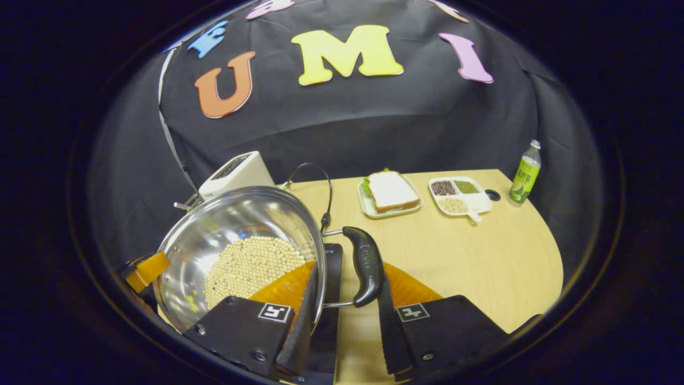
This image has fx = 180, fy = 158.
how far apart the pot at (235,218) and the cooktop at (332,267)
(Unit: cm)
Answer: 19.0 cm
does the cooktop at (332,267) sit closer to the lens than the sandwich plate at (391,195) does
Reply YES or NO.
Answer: YES
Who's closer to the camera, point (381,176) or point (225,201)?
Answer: point (225,201)
